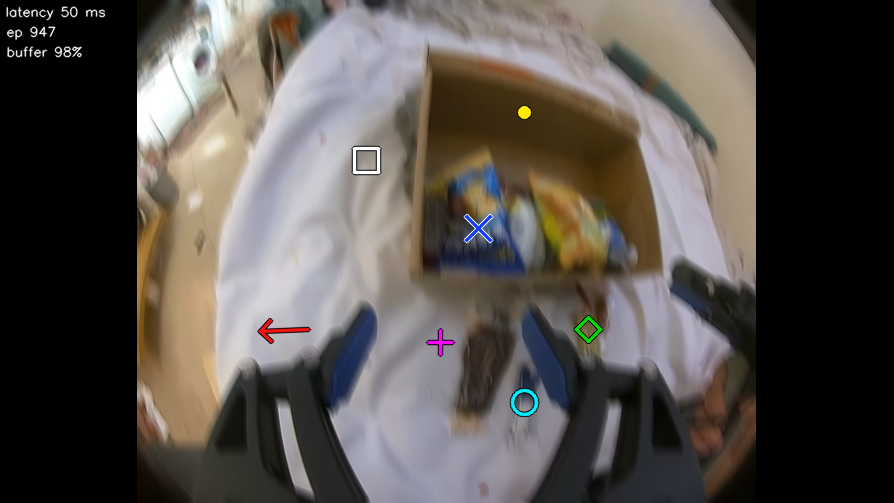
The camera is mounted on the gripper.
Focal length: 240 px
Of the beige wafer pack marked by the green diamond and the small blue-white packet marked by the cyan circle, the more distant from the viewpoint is the beige wafer pack.
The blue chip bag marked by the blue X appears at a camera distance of 7.2 inches.
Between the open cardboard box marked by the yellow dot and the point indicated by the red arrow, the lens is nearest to the point indicated by the red arrow.
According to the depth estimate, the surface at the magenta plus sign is 8.2 inches from the camera.
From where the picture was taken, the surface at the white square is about 10.6 inches away.
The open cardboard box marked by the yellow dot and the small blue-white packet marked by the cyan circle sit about 11.7 inches from each other.
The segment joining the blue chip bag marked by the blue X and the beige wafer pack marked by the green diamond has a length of 7.3 inches.
